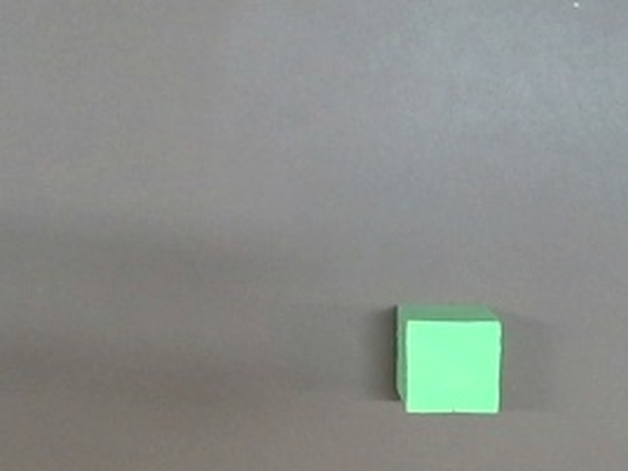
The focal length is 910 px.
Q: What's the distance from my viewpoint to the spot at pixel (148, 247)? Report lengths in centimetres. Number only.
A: 62.3
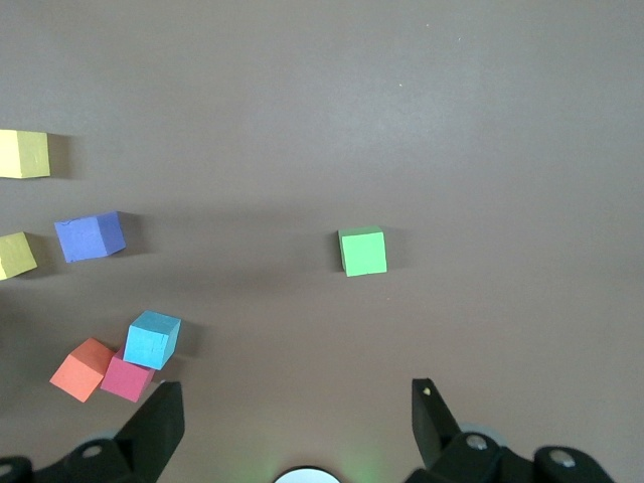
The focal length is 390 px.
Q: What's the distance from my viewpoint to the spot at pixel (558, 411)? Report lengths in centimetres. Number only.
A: 68.0
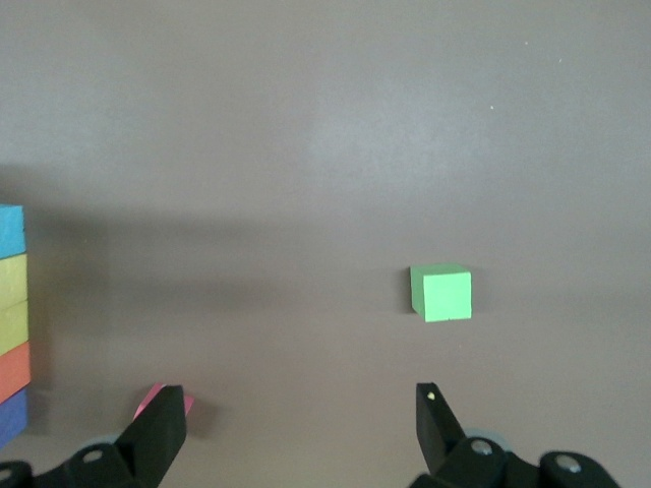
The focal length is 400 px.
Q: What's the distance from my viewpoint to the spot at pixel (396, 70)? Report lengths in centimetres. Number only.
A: 49.2
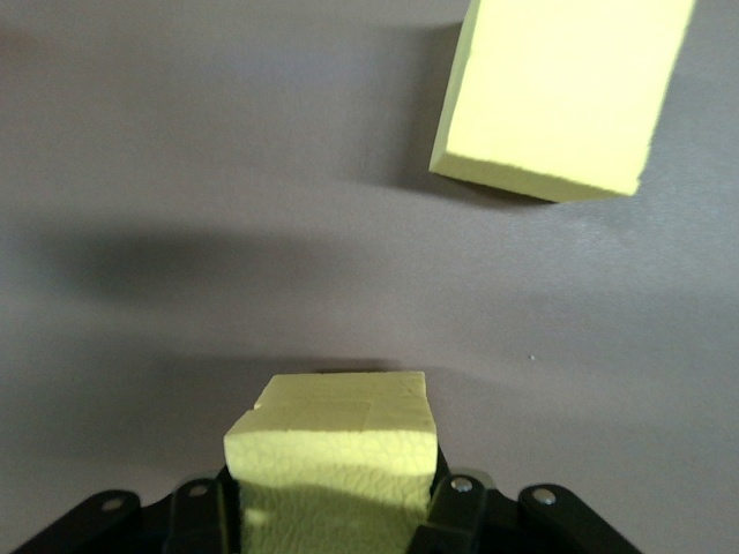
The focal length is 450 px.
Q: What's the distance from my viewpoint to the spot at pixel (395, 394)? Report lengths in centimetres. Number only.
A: 16.0
